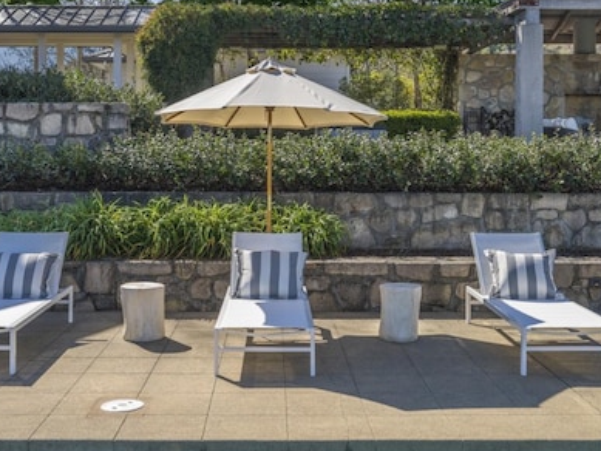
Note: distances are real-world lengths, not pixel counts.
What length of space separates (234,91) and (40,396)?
2.92m

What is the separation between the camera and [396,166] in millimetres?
10194

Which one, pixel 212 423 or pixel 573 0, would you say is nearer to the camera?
pixel 212 423

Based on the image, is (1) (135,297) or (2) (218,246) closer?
(1) (135,297)

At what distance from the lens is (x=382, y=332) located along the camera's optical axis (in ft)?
25.2

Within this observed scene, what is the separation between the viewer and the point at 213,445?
16.3 feet

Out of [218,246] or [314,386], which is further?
[218,246]

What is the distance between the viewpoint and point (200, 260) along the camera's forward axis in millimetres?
8905

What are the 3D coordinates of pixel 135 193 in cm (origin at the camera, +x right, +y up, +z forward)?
(-190, 36, 996)

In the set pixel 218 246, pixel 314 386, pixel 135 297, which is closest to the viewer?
pixel 314 386

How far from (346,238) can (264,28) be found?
23.1ft

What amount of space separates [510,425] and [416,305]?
7.65 feet

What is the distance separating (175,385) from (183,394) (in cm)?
25

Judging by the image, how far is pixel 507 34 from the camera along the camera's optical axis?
53.0 ft

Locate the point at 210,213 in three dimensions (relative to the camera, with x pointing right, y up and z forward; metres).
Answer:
(-0.95, 0.12, 9.19)

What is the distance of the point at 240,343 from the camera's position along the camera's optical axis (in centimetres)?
757

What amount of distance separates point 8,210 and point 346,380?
17.2 ft

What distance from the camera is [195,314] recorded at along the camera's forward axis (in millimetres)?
8776

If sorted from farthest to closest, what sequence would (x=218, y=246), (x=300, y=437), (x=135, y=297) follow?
(x=218, y=246)
(x=135, y=297)
(x=300, y=437)

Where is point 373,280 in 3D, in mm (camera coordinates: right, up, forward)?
(731, -554, 8910)

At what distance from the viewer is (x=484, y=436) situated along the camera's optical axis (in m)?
5.12

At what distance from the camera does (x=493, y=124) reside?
18.7 m

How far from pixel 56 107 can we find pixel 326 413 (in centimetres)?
668
